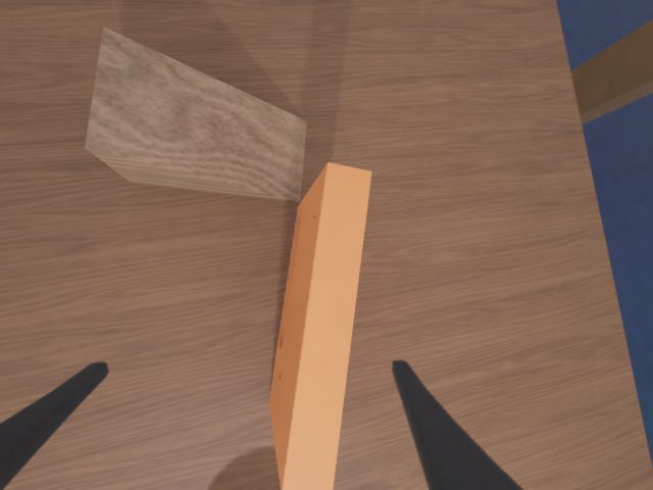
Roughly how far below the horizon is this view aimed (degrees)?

77 deg

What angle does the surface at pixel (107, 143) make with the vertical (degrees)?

61 deg

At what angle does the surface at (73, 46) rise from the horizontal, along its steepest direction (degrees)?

0 deg

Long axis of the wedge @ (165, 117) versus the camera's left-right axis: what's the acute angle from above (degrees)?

4 deg

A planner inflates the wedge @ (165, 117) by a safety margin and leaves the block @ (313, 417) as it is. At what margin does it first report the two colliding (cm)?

0.4 cm

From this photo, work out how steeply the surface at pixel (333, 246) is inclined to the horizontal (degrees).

0 deg

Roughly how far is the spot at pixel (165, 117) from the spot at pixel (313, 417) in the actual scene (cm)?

27.1 cm

